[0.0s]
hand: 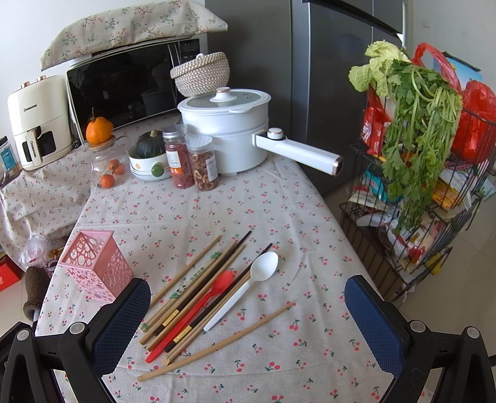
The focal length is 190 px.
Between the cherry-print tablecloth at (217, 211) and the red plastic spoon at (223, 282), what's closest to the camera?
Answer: the red plastic spoon
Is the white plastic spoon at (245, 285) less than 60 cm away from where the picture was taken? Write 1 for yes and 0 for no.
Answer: 1
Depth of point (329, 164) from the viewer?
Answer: ~42.6 cm
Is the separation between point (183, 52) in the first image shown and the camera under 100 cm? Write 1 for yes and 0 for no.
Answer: 1
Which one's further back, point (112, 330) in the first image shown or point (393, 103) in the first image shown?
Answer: point (393, 103) in the first image shown
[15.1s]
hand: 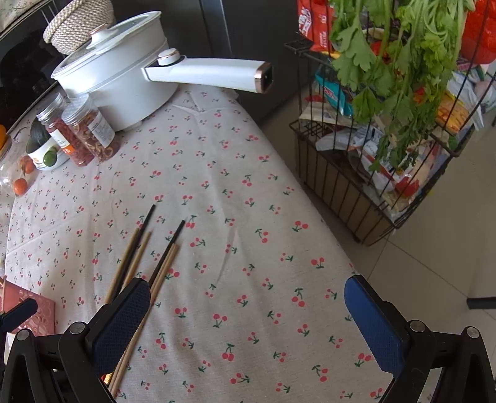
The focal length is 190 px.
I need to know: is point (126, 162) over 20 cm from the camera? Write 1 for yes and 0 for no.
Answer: 1
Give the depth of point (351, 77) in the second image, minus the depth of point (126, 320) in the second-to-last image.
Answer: 6.7 cm
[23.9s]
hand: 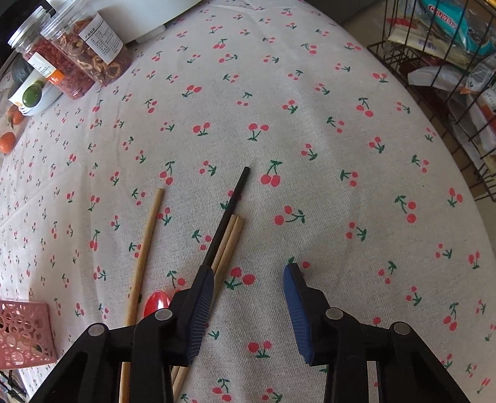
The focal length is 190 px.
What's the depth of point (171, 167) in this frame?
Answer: ~15.8 cm
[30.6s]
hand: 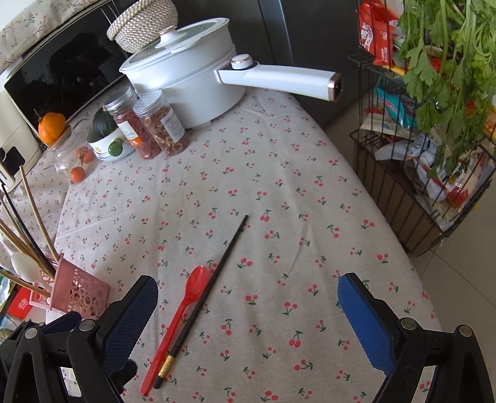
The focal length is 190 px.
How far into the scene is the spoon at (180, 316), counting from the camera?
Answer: ~23.9 cm
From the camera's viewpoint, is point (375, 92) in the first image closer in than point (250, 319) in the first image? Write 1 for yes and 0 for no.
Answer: 0
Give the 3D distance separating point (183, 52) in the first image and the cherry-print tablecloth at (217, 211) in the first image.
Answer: ~55.3 cm
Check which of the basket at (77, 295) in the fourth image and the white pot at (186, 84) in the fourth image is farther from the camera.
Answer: the white pot
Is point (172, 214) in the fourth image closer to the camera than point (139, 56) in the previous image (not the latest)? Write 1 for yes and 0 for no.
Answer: 0
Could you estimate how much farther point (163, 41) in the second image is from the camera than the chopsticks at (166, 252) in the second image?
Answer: ~6.2 cm
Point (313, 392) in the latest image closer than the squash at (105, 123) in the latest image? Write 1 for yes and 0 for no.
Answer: 1
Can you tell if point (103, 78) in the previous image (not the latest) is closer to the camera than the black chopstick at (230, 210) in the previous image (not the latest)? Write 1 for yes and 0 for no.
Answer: 0
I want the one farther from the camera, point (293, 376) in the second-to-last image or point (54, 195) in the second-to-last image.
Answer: point (54, 195) in the second-to-last image
